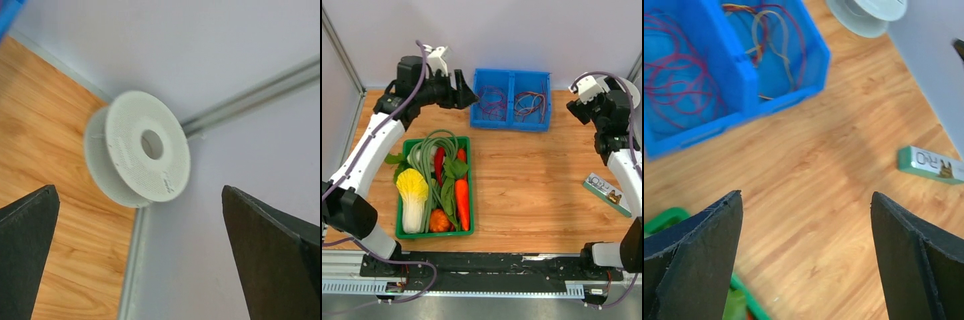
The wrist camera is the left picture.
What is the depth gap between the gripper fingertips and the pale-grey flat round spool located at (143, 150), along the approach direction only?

approximately 9.3 in

